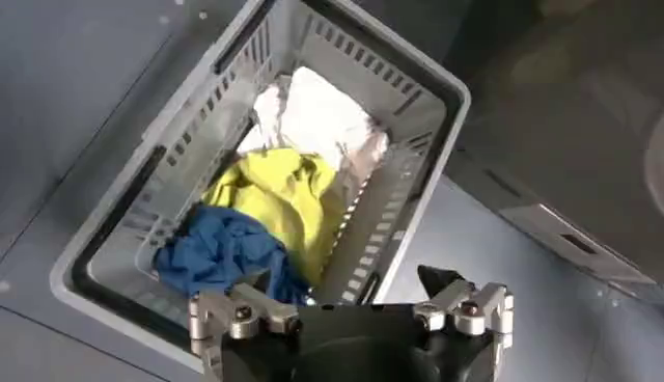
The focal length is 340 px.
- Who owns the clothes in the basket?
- Can't tell from the photo.
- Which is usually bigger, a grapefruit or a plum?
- A grapefruit is usually bigger than a plum.
- Is the spot at pixel (306, 149) or is the spot at pixel (399, 224) the farther one from the camera?
- The spot at pixel (306, 149)
- Is the white cloth at (323, 119) nearer the camera than the blue garment at (229, 254), or is it the reverse?
- The blue garment
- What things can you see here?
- A basket, clothes, gripper fingers, floor and an appliance-like object.
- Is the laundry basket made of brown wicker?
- No, it's grey with slotted sides.
- How far is the yellow-green garment at (285, 198) from where the picture was taken? In centimetres, please.
- 47.4 centimeters
